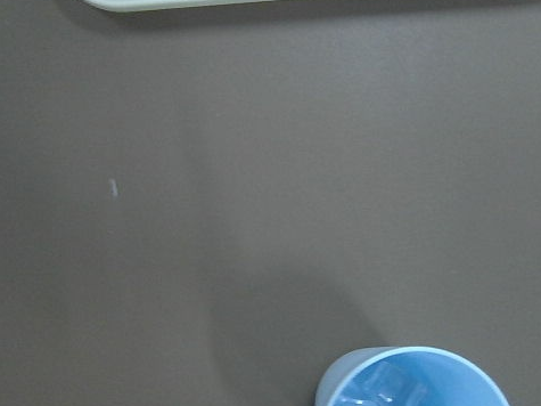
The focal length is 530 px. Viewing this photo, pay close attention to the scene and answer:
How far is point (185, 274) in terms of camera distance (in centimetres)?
27.3

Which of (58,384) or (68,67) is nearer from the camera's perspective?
(58,384)

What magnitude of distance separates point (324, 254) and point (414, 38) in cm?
13.3

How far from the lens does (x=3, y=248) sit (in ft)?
0.89

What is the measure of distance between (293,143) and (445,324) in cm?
12.7

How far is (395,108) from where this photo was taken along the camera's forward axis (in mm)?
293

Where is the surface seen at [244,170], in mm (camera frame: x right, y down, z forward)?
(-14, -17, 283)

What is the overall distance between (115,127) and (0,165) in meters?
0.06

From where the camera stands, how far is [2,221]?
0.898ft

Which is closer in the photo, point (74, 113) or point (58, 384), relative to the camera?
point (58, 384)

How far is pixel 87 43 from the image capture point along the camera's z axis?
0.29m

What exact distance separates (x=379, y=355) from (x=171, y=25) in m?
0.20

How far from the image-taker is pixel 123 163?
0.922ft

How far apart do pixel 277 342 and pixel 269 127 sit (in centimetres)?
11.4

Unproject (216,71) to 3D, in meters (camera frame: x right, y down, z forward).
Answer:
(-0.028, -0.070, 0.291)

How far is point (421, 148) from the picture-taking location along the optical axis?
0.951ft

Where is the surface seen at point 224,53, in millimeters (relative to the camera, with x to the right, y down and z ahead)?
(-24, -80, 293)

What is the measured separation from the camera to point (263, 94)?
0.953 feet

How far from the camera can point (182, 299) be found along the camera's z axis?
10.68 inches

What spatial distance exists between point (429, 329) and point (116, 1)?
0.778 feet

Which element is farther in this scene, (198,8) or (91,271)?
(198,8)
